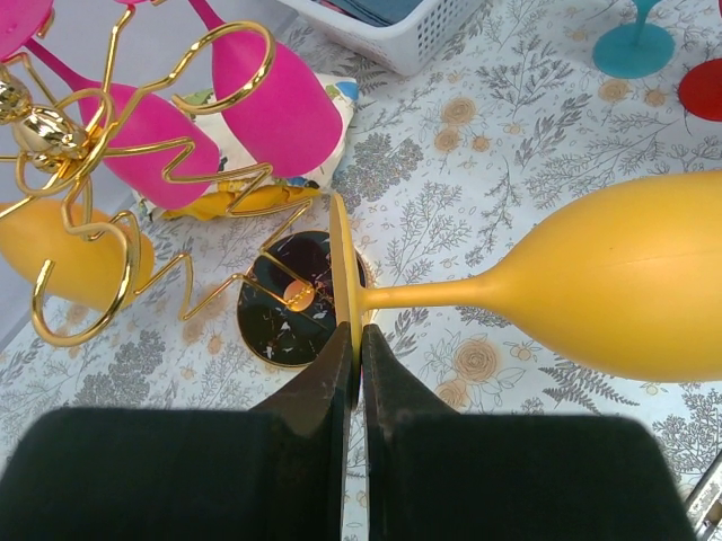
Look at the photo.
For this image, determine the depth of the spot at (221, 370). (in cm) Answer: roughly 48.6 cm
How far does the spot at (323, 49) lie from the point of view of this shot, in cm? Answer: roughly 62.0 cm
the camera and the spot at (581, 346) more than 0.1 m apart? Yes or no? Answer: yes
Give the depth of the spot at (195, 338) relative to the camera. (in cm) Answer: roughly 51.2 cm
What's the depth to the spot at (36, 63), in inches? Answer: roughly 19.6 in
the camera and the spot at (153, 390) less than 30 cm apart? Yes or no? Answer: no
